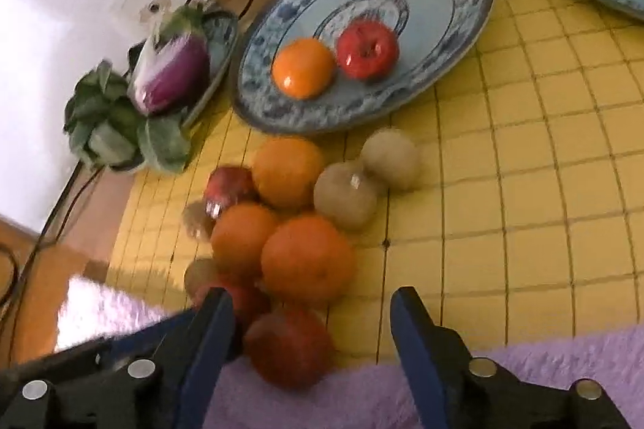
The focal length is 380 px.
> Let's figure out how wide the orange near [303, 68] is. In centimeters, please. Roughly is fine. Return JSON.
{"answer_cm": 3}
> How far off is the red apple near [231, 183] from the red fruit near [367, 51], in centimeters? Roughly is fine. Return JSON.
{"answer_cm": 9}
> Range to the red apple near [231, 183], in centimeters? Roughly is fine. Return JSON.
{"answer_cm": 18}
